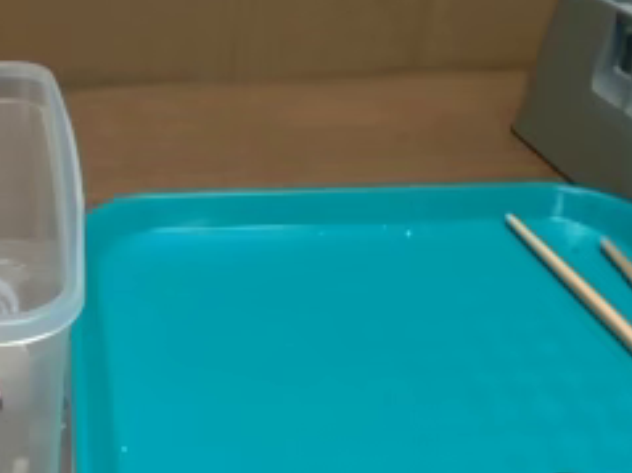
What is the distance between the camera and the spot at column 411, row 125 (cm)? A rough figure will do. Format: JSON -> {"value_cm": 59}
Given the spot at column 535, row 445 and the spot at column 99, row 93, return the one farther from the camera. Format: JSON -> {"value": "spot at column 99, row 93"}
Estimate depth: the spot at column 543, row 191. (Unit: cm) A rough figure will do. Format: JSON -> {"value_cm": 50}
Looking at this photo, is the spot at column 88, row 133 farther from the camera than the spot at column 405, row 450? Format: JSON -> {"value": true}
